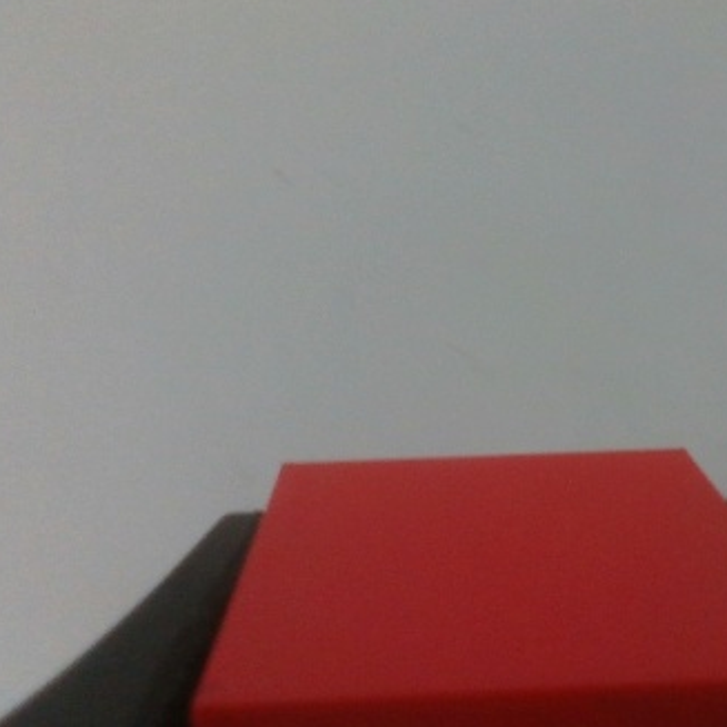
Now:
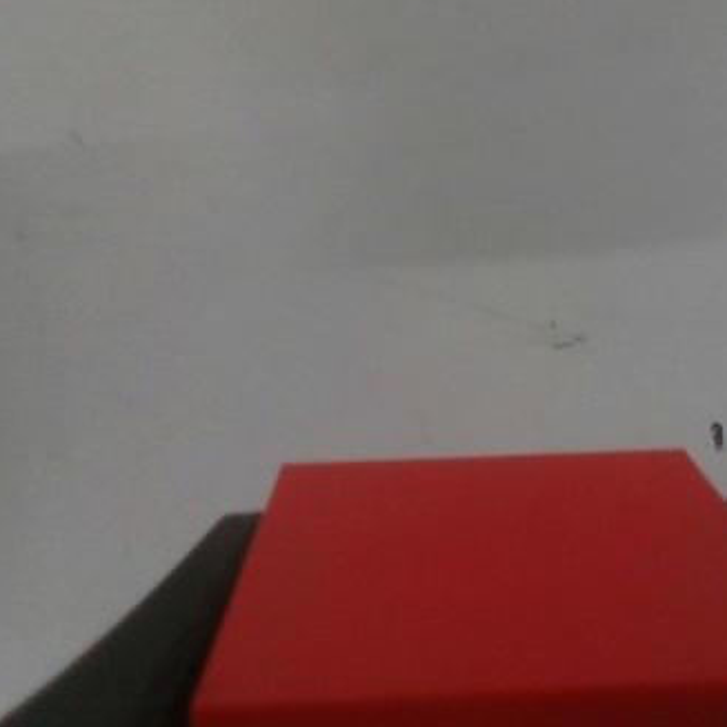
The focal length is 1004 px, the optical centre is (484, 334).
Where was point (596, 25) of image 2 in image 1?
out of view
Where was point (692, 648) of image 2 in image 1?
on the gripper
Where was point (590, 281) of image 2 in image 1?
out of view
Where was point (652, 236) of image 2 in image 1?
out of view
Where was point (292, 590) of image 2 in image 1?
on the gripper
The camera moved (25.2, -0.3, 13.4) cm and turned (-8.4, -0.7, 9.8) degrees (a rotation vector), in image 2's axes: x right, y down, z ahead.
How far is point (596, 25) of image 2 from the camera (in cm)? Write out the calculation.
Match in image 1: out of view, so can't triangulate
Estimated depth ≈ 16.8 cm
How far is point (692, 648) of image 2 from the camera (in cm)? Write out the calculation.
Match in image 1: it moves with the camera, so can't triangulate
Estimated depth ≈ 9.1 cm
